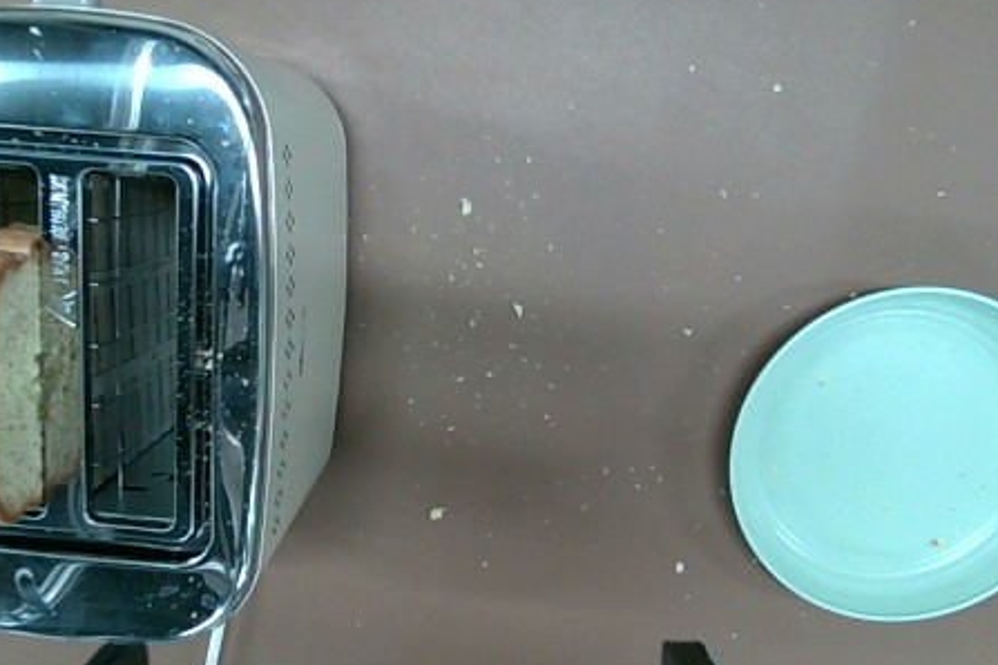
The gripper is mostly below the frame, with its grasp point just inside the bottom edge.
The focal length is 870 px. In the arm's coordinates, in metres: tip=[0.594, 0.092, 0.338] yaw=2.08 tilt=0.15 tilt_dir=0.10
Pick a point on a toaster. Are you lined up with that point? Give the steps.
Toaster: at (175, 161)
Where the gripper would land: (479, 307)
Error right in the picture: about -0.100 m
Error up in the picture: about 0.090 m
Picture right, in the arm's axes = (cos(yaw), sin(yaw)) = (cos(2.08), sin(2.08)) = (-0.487, 0.873)
Picture up, in the arm's axes = (-sin(yaw), cos(yaw)) = (-0.873, -0.487)
Move = error right * picture right + error up * picture up = -0.100 * (-0.487, 0.873) + 0.090 * (-0.873, -0.487) = (-0.030, -0.131) m
Goal = tip + move = (0.594, 0.092) + (-0.030, -0.131) = (0.564, -0.039) m
Distance to move = sqrt((-0.030)^2 + (-0.131)^2) = 0.134 m
Lined up (within 0.02 m)? 0.134 >= 0.02, so no
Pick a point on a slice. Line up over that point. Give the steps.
Slice: at (5, 418)
Where the gripper would land: (479, 307)
Error right in the picture: about -0.155 m
Error up in the picture: about 0.006 m, after correcting for the viewing angle (in raw pixels, the point is below the landing spot)
Picture right, in the arm's axes = (cos(yaw), sin(yaw)) = (cos(2.08), sin(2.08)) = (-0.487, 0.873)
Picture up, in the arm's axes = (-sin(yaw), cos(yaw)) = (-0.873, -0.487)
Move = error right * picture right + error up * picture up = -0.155 * (-0.487, 0.873) + 0.006 * (-0.873, -0.487) = (0.070, -0.138) m
Goal = tip + move = (0.594, 0.092) + (0.070, -0.138) = (0.664, -0.046) m
Distance to move = sqrt(0.070^2 + (-0.138)^2) = 0.155 m
Lined up before moving (within 0.02 m)? 0.155 >= 0.02, so no
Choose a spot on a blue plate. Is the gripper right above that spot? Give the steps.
Blue plate: at (914, 434)
Where the gripper would land: (479, 307)
Error right in the picture: about 0.252 m
Error up in the picture: about -0.078 m
Picture right, in the arm's axes = (cos(yaw), sin(yaw)) = (cos(2.08), sin(2.08)) = (-0.487, 0.873)
Picture up, in the arm's axes = (-sin(yaw), cos(yaw)) = (-0.873, -0.487)
Move = error right * picture right + error up * picture up = 0.252 * (-0.487, 0.873) + (-0.078) * (-0.873, -0.487) = (-0.055, 0.258) m
Goal = tip + move = (0.594, 0.092) + (-0.055, 0.258) = (0.539, 0.350) m
Distance to move = sqrt((-0.055)^2 + 0.258^2) = 0.264 m
Lined up (within 0.02 m)? 0.264 >= 0.02, so no
